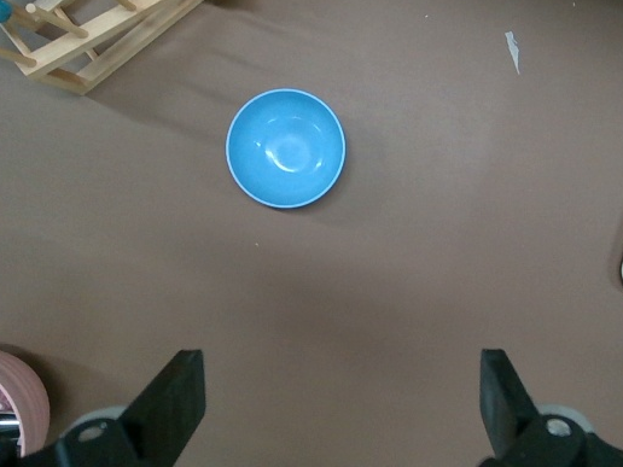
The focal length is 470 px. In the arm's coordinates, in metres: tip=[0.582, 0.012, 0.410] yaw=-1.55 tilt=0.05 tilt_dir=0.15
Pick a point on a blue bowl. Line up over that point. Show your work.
Blue bowl: pixel (285, 135)
Spot straight below the gripper: (368, 219)
Error right in the picture ≈ -0.097 m
Error up in the picture ≈ 0.104 m
Picture right, in the arm's axes = (cos(yaw), sin(yaw)) = (cos(-1.55), sin(-1.55)) = (0.021, -1.000)
Picture up, in the arm's axes = (-sin(yaw), cos(yaw)) = (1.000, 0.021)
Move = error right × picture right + error up × picture up = -0.097 × (0.021, -1.000) + 0.104 × (1.000, 0.021) = (0.102, 0.099) m
Target = tip + move = (0.582, 0.012) + (0.102, 0.099) = (0.684, 0.111) m
Distance to move = √(0.102² + 0.099²) = 0.142 m
Lined up before moving (within 0.02 m)? 0.142 ≥ 0.02, so no
